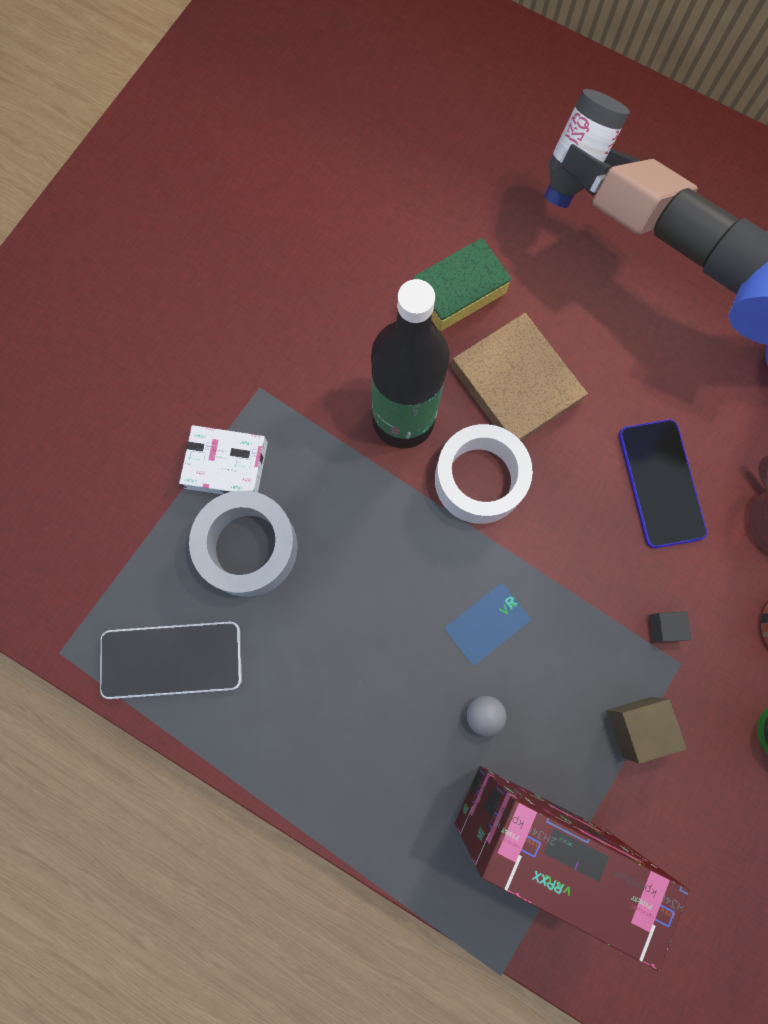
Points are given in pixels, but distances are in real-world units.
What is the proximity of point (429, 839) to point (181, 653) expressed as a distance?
13.39 inches

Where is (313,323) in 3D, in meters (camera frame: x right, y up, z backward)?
(-0.088, 0.236, -0.914)

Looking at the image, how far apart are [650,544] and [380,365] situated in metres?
0.39

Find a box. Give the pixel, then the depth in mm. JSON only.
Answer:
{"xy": [518, 378], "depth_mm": 873}

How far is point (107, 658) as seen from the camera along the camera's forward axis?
82.0 centimetres

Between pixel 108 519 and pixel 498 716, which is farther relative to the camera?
pixel 108 519

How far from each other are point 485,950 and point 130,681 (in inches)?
18.79

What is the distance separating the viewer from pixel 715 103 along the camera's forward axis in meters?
0.98

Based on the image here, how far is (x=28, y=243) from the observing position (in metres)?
0.93

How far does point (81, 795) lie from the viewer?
1508mm

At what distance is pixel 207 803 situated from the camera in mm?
1507

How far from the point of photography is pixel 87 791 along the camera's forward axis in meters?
1.51

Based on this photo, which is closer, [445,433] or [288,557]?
[288,557]

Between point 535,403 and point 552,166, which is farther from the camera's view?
point 535,403

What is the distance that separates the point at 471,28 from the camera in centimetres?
100.6

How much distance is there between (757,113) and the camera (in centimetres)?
97.0

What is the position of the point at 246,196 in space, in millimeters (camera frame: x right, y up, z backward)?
(-179, 410, -950)

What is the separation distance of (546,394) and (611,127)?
28.3 cm
